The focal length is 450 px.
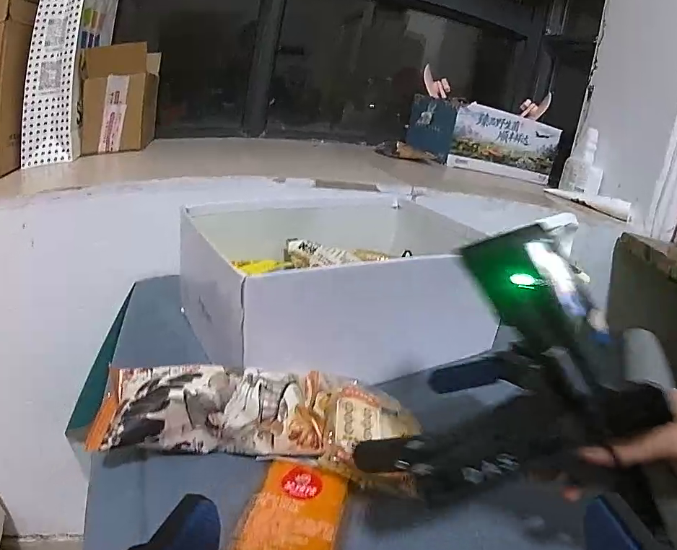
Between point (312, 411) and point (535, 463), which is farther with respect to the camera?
point (312, 411)

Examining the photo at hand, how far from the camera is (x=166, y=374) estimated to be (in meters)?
0.28

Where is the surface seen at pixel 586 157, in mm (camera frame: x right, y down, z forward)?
(551, -299, 889)

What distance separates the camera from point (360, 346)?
0.35m

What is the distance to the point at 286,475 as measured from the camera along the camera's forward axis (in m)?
0.26

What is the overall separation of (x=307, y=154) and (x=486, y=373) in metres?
0.64

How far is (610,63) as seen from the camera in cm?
83.4

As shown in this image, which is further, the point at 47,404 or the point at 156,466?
the point at 47,404

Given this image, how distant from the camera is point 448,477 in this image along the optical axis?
6.84 inches

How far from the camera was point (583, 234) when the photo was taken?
2.395 feet

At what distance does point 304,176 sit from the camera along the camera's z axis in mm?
593

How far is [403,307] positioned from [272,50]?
0.87 m

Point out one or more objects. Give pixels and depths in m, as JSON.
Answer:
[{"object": "flat packet", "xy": [280, 548], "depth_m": 0.206}, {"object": "long packet", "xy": [182, 407], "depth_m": 0.258}, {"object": "box", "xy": [341, 324], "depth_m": 0.334}, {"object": "ledge", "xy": [125, 172], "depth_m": 0.569}]

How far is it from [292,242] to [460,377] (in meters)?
0.27

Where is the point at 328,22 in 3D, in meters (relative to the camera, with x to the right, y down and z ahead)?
(-0.049, -0.643, 0.990)

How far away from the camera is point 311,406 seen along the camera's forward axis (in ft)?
0.93

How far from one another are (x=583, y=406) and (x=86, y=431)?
686 millimetres

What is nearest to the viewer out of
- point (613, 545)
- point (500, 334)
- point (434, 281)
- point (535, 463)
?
point (613, 545)
